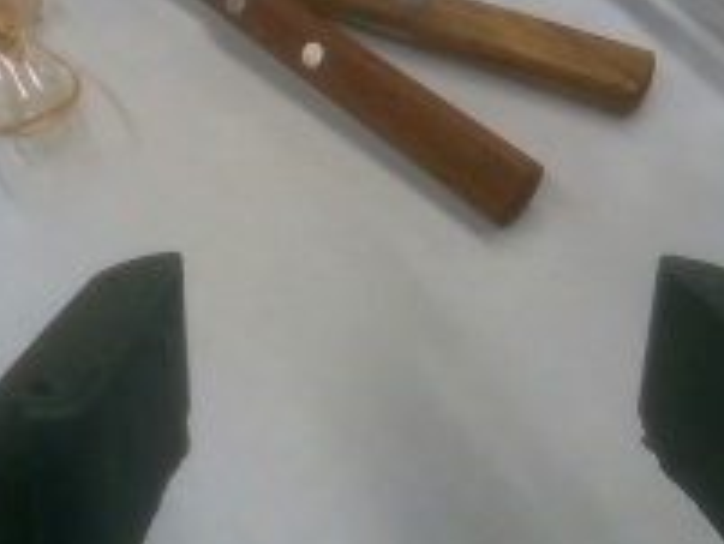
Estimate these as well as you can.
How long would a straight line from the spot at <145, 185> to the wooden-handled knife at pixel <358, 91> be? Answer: around 5.7cm
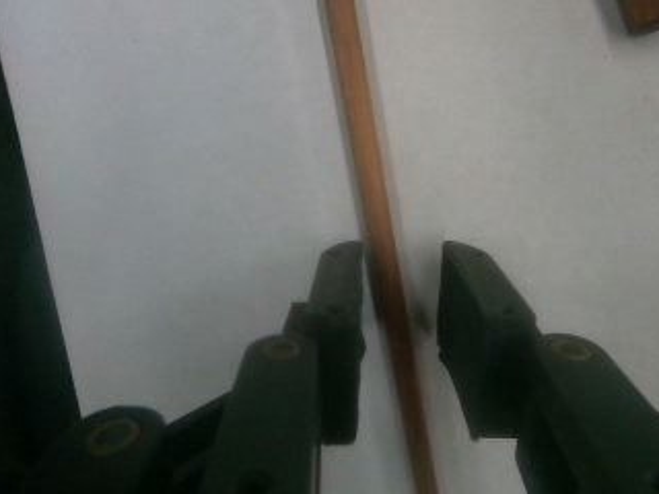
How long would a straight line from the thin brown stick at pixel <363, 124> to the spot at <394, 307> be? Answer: around 4.6cm
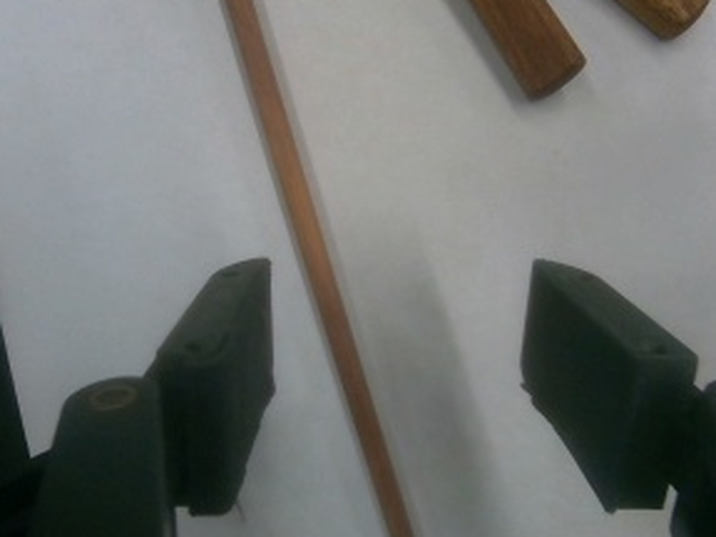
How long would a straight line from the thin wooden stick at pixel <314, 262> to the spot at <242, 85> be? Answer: around 5.3cm
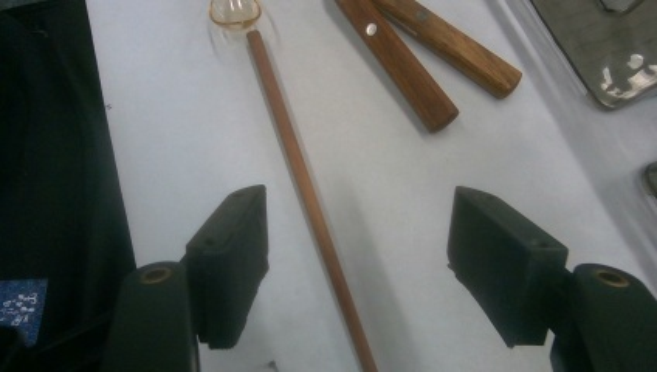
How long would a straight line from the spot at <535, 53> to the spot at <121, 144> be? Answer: around 22.5cm
